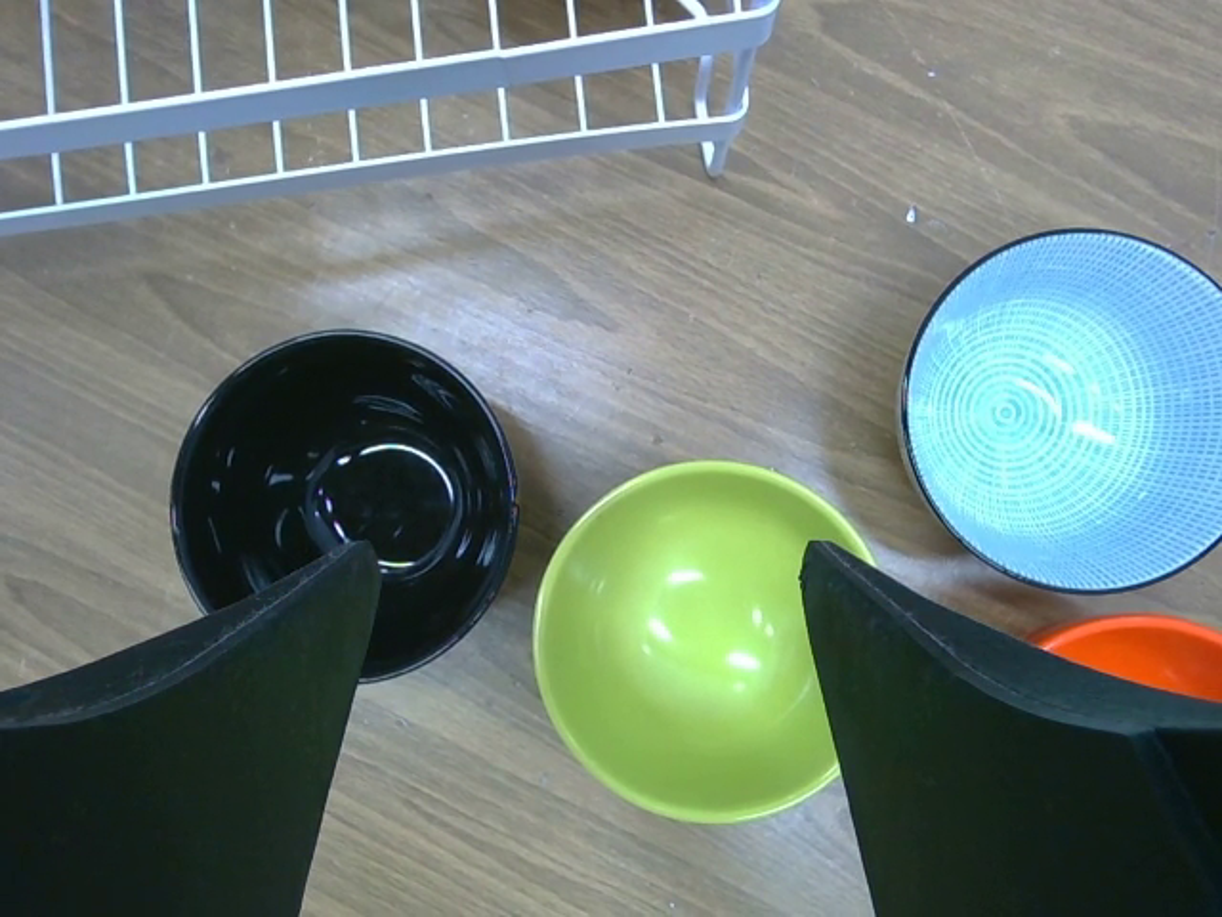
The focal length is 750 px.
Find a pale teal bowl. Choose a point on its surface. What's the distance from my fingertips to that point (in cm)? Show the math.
Where the fingertips would meet: pixel (585, 562), depth ~ 14.9 cm
Pale teal bowl: pixel (1068, 405), depth ~ 26.9 cm
Forward = object depth - fingertip depth = 26.9 - 14.9 = 12.0 cm
Right of the fingertips ~ 17.0 cm
Down from the fingertips ~ -4.0 cm
Total distance = sqrt(forward**2 + right**2 + down**2) = sqrt(12.0**2 + 17.0**2 + (-4.0)**2) = 21.2 cm
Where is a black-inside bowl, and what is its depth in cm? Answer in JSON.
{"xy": [346, 488], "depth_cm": 28.5}
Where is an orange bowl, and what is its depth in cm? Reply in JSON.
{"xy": [1140, 652], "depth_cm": 24.6}
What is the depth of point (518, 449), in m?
0.294
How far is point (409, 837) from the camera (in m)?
0.290
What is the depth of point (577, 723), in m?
0.233
